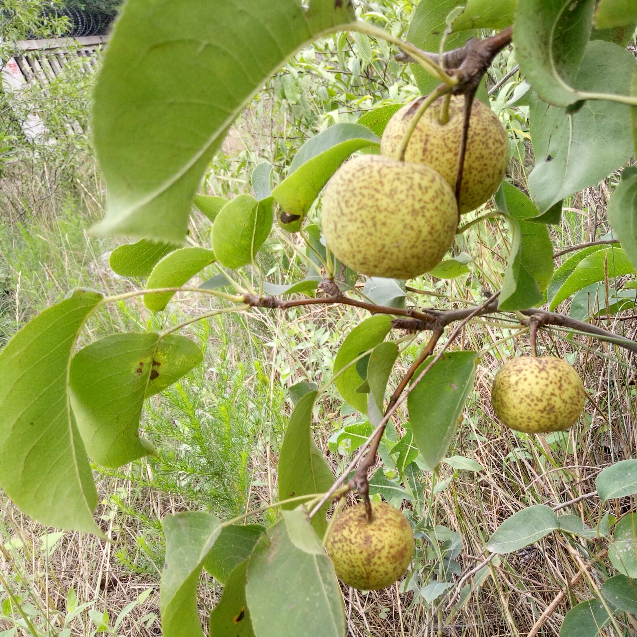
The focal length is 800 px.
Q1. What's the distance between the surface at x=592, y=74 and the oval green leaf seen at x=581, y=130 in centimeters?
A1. 2.3 centimeters

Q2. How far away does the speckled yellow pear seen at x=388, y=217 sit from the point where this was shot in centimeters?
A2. 27.5 centimeters

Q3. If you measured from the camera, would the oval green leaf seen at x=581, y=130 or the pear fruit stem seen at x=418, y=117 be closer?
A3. the pear fruit stem

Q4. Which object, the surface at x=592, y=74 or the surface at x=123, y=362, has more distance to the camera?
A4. the surface at x=123, y=362

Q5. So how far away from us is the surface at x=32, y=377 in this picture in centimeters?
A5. 34.9 centimeters

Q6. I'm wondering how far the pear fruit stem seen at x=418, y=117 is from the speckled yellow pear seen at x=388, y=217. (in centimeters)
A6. 3.7 centimeters

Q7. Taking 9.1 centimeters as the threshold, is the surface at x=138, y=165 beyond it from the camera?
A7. yes

